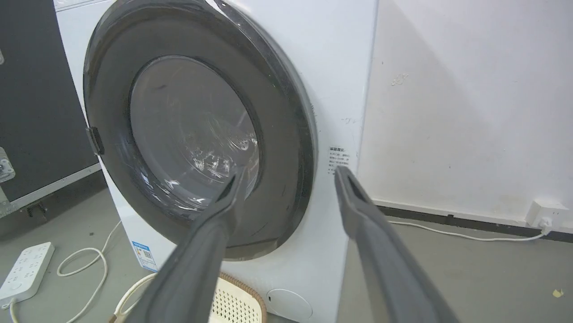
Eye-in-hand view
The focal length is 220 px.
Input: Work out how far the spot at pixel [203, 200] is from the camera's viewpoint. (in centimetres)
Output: Depth: 48.9 centimetres.
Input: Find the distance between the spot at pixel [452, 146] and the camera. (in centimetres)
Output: 75.9 centimetres from the camera.
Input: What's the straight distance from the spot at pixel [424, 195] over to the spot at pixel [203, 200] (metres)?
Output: 0.813 metres
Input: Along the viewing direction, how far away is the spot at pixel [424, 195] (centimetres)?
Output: Close to 85.0 centimetres.
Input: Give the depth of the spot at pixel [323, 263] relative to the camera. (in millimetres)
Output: It's about 426 millimetres away.
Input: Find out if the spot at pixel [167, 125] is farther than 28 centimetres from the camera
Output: yes
